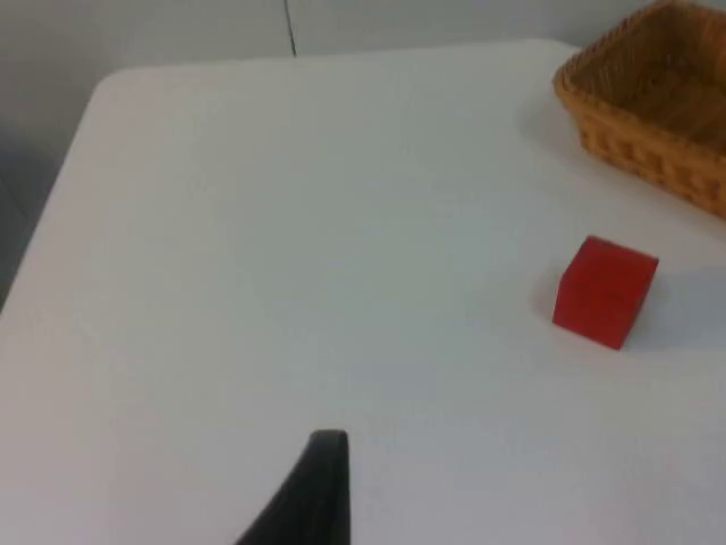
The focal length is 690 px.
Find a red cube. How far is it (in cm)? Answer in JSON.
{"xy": [606, 281], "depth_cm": 46.0}
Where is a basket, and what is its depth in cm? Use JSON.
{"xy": [643, 93], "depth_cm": 65.3}
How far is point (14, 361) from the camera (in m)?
0.510
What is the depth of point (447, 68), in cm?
72.7
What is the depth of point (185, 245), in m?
0.580
